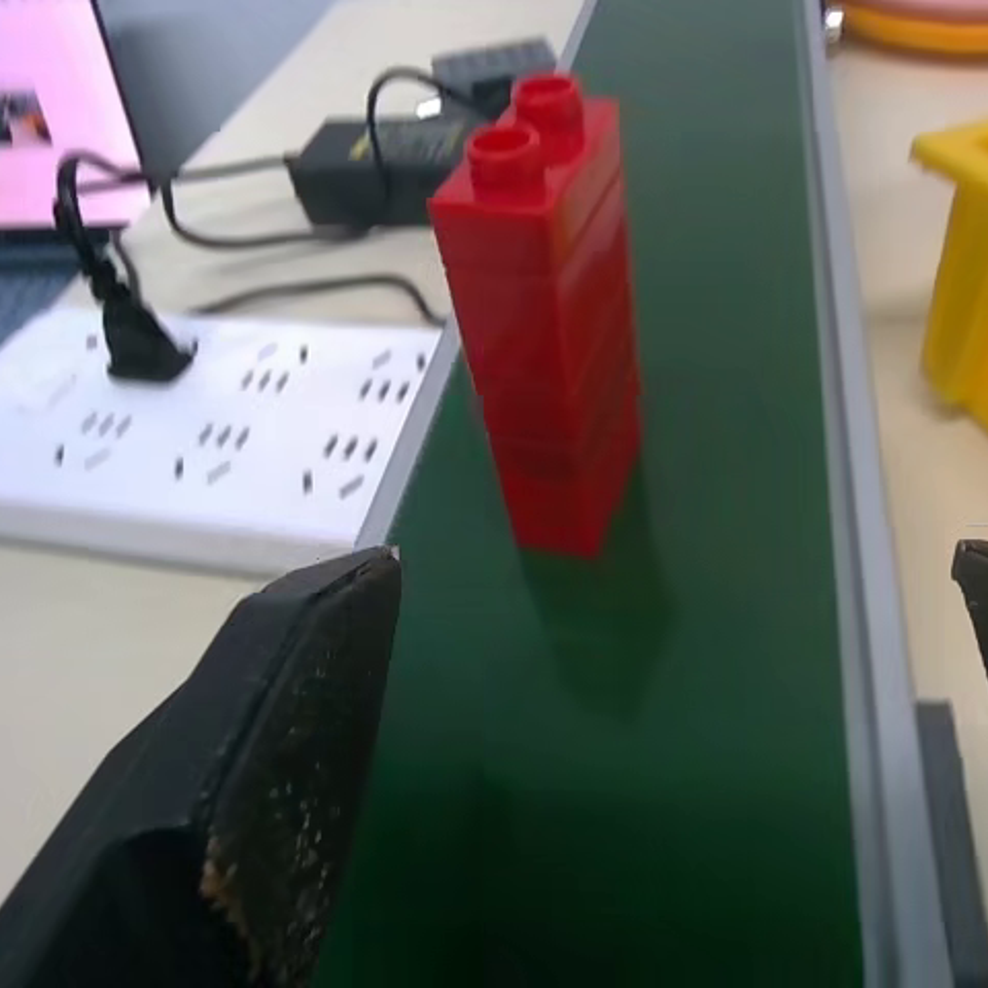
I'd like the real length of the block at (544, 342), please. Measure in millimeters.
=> 75 mm
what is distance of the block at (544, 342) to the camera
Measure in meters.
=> 0.121 m
